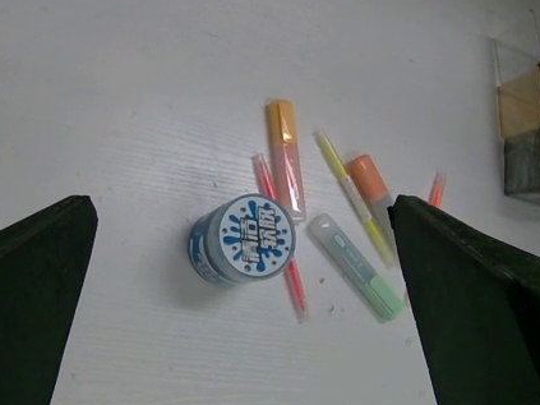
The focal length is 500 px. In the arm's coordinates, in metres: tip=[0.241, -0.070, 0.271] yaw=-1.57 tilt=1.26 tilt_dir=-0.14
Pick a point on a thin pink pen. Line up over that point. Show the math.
Thin pink pen: at (261, 166)
Where the gripper would land: (116, 281)
Error right in the picture ≈ 0.118 m
Error up in the picture ≈ 0.105 m
Picture right, in the arm's axes = (cos(yaw), sin(yaw)) = (cos(-1.57), sin(-1.57)) = (0.001, -1.000)
Picture up, in the arm's axes = (-sin(yaw), cos(yaw)) = (1.000, 0.001)
Move = error right × picture right + error up × picture up = 0.118 × (0.001, -1.000) + 0.105 × (1.000, 0.001) = (0.105, -0.118) m
New position = tip + move = (0.241, -0.070) + (0.105, -0.118) = (0.346, -0.188) m
Distance to move = √(0.105² + (-0.118)²) = 0.158 m
Lined up before moving (within 0.02 m)? 0.158 ≥ 0.02, so no
